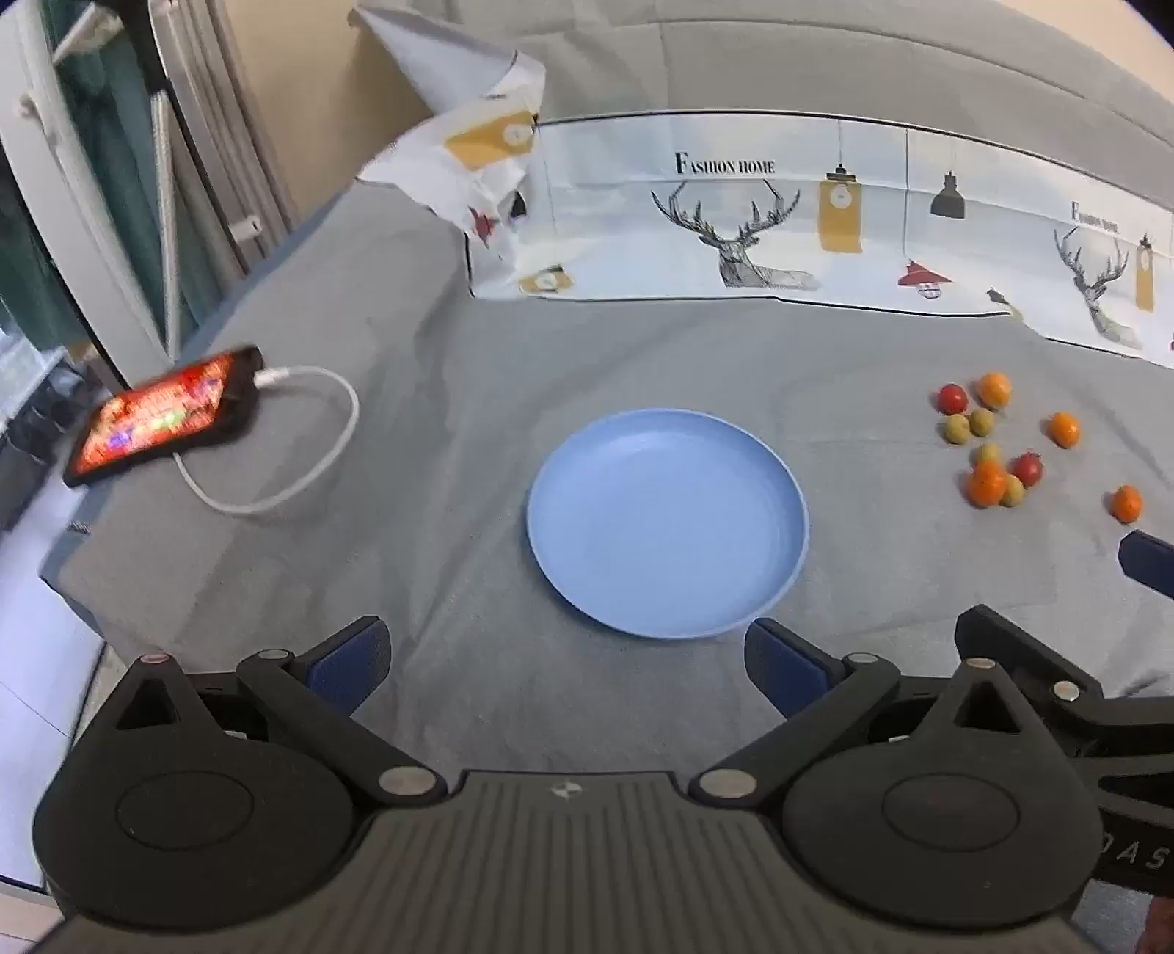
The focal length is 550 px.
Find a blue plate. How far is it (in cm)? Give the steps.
Position in the image: (666, 521)
Edges: (527, 523), (808, 523)
Span in the image = 808 - 527 = 281 px
Real span ≈ 19.8 cm
Depth = focal length · real span / span in the image = 550 · 19.8 / 281 = 38.8 cm
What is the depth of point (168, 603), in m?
0.212
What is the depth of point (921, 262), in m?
0.572
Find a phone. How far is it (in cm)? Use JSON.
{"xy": [197, 405], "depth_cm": 27.0}
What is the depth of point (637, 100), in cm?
53.4
